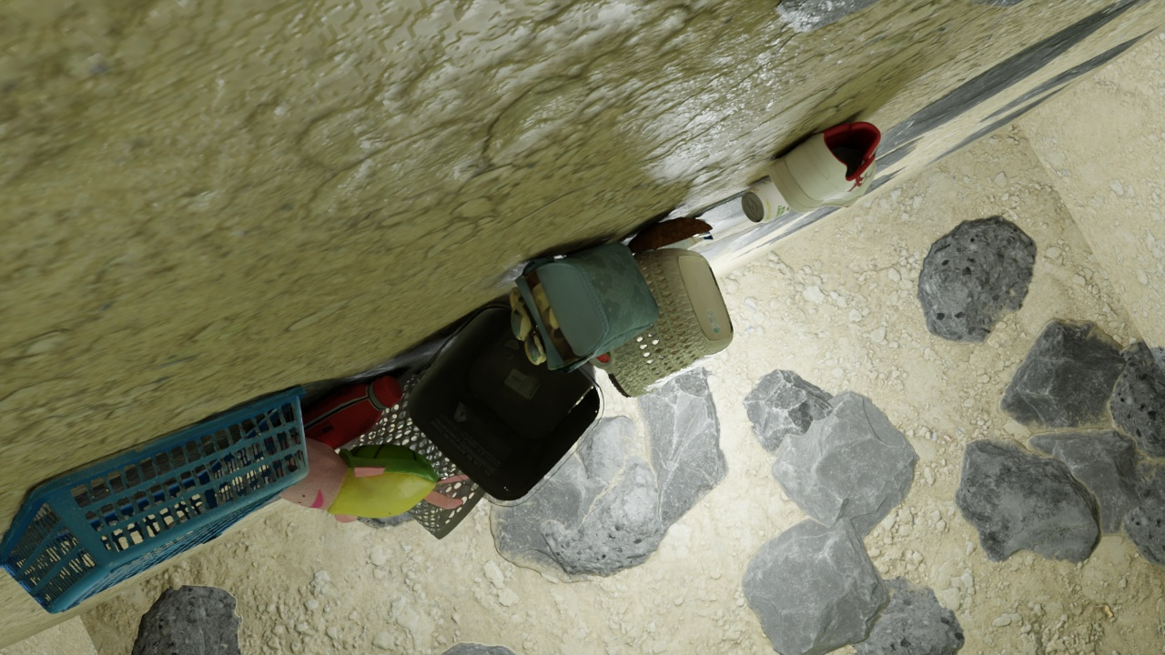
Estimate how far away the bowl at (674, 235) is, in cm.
101.5
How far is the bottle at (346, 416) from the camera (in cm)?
101.9
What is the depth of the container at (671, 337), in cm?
109.0
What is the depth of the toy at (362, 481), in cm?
99.7
